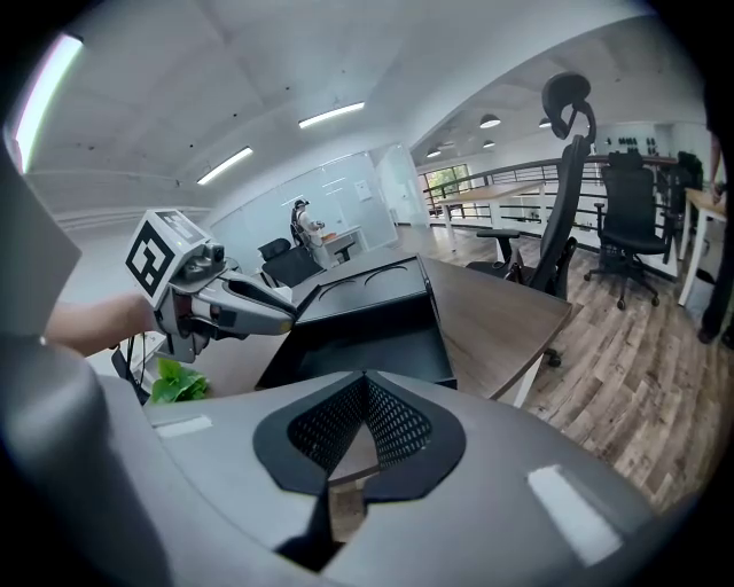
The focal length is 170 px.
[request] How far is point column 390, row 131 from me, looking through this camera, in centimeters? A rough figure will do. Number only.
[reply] 322
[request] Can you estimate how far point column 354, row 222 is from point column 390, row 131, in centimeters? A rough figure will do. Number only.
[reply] 240
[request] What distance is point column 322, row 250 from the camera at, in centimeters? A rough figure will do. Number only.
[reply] 348
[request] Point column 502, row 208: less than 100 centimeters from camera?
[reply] no
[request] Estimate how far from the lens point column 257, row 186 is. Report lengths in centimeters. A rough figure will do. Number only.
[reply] 322
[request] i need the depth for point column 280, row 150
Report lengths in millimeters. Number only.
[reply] 3003
